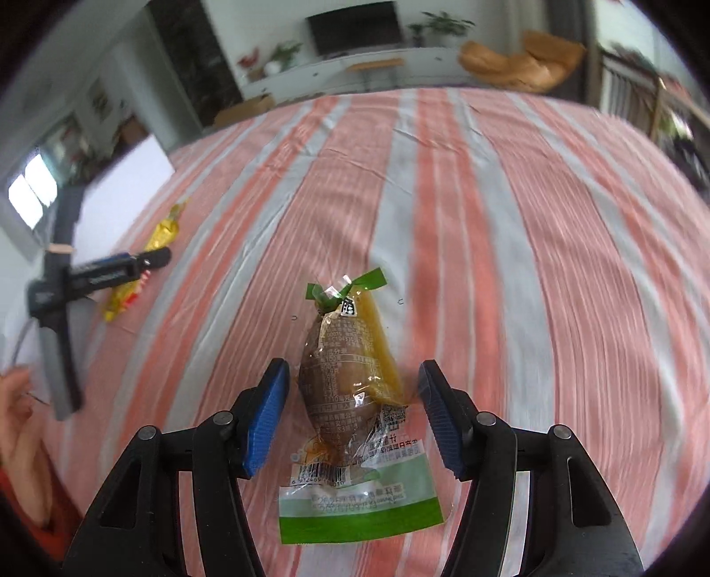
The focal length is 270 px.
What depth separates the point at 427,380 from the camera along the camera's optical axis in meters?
0.098

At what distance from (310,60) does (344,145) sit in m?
2.831

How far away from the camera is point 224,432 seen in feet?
0.214

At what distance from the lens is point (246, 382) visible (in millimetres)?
135

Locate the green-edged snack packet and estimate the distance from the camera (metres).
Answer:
(350, 400), 0.097 metres

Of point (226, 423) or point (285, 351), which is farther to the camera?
point (285, 351)

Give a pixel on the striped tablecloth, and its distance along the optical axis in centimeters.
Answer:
(533,266), 13.2 centimeters

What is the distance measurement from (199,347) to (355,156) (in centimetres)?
21.8

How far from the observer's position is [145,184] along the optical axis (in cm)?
36.5

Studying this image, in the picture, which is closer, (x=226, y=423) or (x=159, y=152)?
(x=226, y=423)

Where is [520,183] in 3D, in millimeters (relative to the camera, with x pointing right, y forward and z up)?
(133, 173, 87)

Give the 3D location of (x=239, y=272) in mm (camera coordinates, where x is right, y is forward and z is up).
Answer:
(-82, 188, 16)

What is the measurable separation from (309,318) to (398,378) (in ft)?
0.209

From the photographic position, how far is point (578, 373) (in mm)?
92

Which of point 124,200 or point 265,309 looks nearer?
point 265,309

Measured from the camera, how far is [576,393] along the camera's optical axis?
8.8 centimetres

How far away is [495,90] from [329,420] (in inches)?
20.59

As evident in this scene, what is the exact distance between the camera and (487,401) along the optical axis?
0.101 meters

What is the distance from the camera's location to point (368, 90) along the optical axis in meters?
2.041
